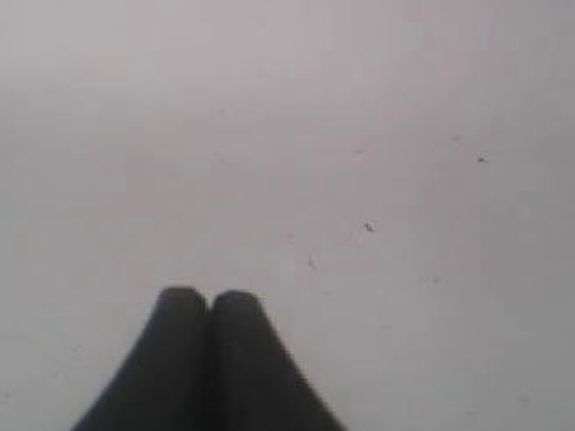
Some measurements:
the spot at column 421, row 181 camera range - 40.7 centimeters
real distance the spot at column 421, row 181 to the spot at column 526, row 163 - 5.5 centimeters
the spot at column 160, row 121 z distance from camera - 42.4 centimeters
